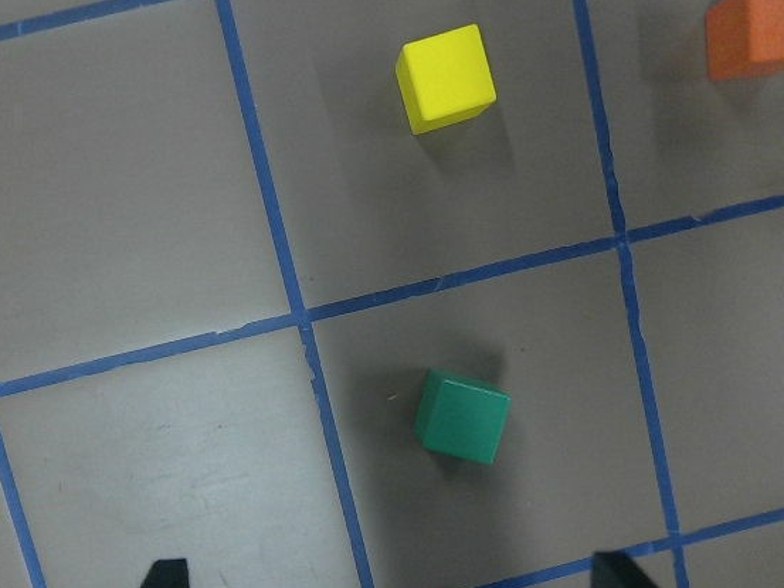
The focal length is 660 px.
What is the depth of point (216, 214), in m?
0.470
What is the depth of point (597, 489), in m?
0.502
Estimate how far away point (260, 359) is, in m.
0.482
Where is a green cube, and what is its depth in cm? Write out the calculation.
Pixel: (462, 417)
Edges: (450, 457), (471, 379)
Span in the image = sqrt((471 - 450)**2 + (457 - 379)**2) = 81 px
Physical span ~ 5.5 cm
Depth = focal length * physical span / span in the image = 660 * 5.5 / 81 = 44.8 cm
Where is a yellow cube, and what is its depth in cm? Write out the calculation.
Pixel: (445, 77)
Edges: (399, 92), (489, 67)
Span in the image = sqrt((489 - 399)**2 + (92 - 67)**2) = 93 px
Physical span ~ 6.2 cm
Depth = focal length * physical span / span in the image = 660 * 6.2 / 93 = 44.0 cm
